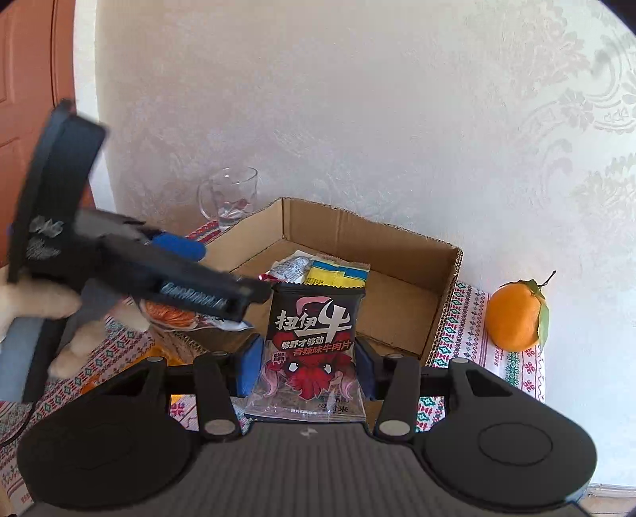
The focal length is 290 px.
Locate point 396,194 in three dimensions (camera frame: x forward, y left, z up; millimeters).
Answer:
(372, -117, 104)

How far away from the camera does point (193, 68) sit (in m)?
0.409

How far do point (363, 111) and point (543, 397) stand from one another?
41.2 cm

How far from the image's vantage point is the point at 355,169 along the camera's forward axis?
1.257ft

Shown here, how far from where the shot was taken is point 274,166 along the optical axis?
17.55 inches

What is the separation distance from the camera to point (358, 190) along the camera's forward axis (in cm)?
39.8

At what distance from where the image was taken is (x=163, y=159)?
0.575 meters

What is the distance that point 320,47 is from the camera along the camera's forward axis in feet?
1.000

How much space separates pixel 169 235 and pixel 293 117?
0.852 feet

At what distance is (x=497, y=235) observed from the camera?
1.059 ft

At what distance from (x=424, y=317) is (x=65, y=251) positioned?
0.327 meters

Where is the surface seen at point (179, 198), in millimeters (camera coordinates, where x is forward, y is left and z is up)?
(613, 292, 168)

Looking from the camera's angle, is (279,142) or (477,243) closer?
(477,243)

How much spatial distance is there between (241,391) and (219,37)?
512 millimetres

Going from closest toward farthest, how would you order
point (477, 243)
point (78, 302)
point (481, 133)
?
point (78, 302), point (481, 133), point (477, 243)

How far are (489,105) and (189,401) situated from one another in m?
0.442

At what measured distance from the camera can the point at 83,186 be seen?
9.8 centimetres

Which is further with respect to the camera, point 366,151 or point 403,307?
point 366,151

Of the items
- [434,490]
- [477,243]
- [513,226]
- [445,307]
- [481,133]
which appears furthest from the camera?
[477,243]

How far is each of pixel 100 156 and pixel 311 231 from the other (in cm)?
76.8

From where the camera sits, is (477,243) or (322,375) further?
(477,243)

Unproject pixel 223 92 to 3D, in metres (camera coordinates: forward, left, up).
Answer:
(0.412, 0.141, 0.301)

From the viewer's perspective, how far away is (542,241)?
0.289 metres
